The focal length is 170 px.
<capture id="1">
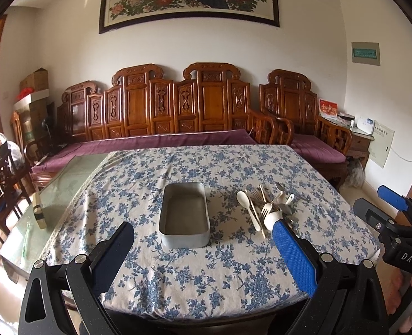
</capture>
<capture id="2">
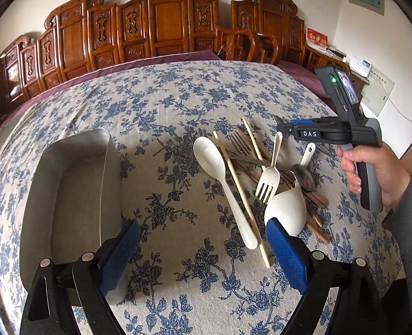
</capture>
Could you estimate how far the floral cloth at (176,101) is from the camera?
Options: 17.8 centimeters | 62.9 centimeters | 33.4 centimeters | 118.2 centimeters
33.4 centimeters
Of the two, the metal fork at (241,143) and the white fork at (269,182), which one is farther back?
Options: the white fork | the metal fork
the metal fork
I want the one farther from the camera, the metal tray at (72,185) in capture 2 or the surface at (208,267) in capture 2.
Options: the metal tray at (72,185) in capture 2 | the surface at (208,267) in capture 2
the metal tray at (72,185) in capture 2
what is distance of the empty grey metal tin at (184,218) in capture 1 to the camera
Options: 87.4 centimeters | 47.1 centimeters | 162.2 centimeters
47.1 centimeters
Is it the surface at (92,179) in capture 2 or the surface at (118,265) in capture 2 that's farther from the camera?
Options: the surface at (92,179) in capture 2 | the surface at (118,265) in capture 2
the surface at (92,179) in capture 2
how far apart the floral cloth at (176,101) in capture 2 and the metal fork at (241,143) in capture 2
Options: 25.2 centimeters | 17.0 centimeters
17.0 centimeters
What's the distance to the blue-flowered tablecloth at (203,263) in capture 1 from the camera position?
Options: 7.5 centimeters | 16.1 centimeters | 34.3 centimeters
34.3 centimeters
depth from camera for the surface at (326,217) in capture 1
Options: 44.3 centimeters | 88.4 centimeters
44.3 centimeters
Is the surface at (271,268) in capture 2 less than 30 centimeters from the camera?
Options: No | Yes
Yes
